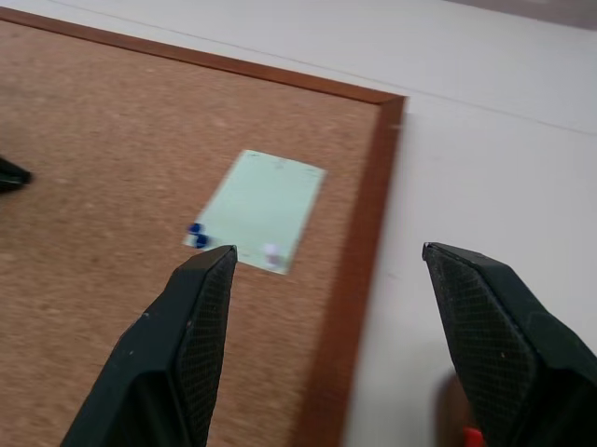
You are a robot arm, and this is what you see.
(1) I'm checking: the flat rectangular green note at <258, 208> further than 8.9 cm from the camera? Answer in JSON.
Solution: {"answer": true}
